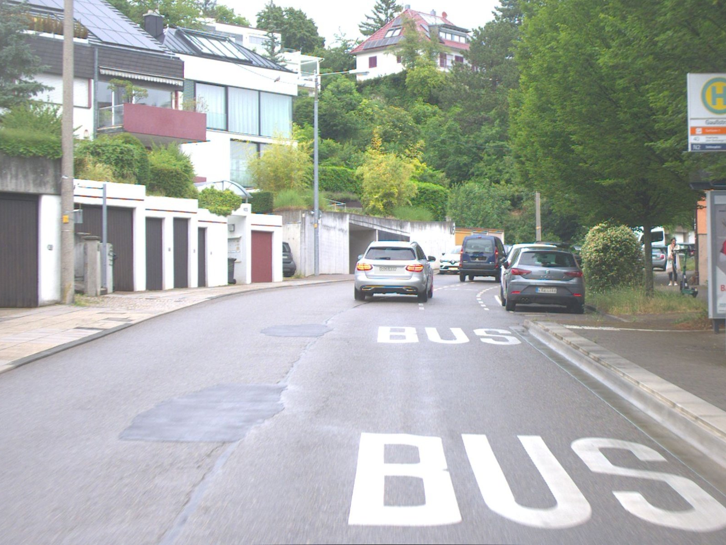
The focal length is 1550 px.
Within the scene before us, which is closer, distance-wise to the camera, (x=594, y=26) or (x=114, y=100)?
(x=594, y=26)

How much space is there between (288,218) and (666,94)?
40719mm

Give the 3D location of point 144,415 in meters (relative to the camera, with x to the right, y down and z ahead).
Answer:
(-1.88, 1.22, 13.41)

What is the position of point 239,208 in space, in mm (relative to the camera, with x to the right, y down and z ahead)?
(-4278, -2211, 53945)

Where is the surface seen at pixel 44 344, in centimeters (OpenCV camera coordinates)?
(-416, 94, 2035)

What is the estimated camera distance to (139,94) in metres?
62.3

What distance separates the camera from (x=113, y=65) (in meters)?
63.5

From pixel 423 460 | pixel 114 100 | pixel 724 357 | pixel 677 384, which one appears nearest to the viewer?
pixel 423 460

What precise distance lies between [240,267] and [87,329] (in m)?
30.6

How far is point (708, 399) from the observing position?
537 inches

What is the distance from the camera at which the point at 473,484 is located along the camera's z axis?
395 inches

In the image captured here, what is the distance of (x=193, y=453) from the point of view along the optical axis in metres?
11.2

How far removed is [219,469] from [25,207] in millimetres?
22386

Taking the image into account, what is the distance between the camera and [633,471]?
10.7m

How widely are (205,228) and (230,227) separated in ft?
13.6

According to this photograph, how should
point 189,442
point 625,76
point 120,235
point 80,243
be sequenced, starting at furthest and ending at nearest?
point 120,235 → point 80,243 → point 625,76 → point 189,442

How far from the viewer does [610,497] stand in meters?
9.53

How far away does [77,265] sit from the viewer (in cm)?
3214

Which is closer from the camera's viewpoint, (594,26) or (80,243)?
(594,26)

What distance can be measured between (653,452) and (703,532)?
3.15m

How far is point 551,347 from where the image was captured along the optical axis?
2238 centimetres

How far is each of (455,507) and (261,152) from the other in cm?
6199

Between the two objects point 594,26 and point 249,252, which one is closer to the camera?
point 594,26
